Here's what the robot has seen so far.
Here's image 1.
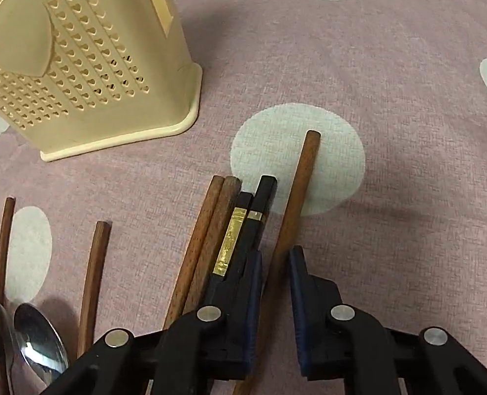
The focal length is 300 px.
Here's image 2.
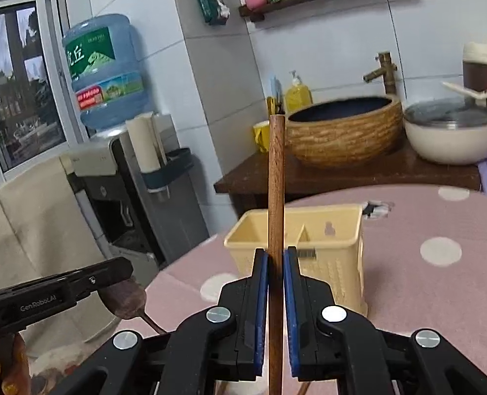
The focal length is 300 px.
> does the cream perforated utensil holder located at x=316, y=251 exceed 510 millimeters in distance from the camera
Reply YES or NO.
NO
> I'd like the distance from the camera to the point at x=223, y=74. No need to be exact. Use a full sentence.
The estimated depth of the point at x=223, y=74 from the camera is 1025 millimeters.
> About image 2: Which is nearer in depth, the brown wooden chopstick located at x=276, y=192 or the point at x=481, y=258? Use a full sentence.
Looking at the brown wooden chopstick located at x=276, y=192 and the point at x=481, y=258, what sits nearer the lens is the brown wooden chopstick located at x=276, y=192.
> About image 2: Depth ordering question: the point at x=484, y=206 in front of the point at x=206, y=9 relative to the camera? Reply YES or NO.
YES
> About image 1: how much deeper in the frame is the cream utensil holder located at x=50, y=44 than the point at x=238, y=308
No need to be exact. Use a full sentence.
From the viewpoint, the cream utensil holder located at x=50, y=44 is farther than the point at x=238, y=308 by approximately 22 millimeters.
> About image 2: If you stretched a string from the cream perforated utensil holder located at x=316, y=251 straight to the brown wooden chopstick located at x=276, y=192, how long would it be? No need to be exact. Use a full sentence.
Going straight from the cream perforated utensil holder located at x=316, y=251 to the brown wooden chopstick located at x=276, y=192 covers 165 millimeters.
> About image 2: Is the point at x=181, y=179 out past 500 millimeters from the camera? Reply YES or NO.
YES
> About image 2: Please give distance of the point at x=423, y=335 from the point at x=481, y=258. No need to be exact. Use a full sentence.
The distance of the point at x=423, y=335 from the point at x=481, y=258 is about 416 millimeters.
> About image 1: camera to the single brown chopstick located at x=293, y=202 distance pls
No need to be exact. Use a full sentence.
The distance between the camera and the single brown chopstick located at x=293, y=202 comes out to 136 millimeters.
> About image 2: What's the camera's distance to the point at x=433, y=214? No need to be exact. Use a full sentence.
The range from the camera to the point at x=433, y=214 is 485 millimeters.
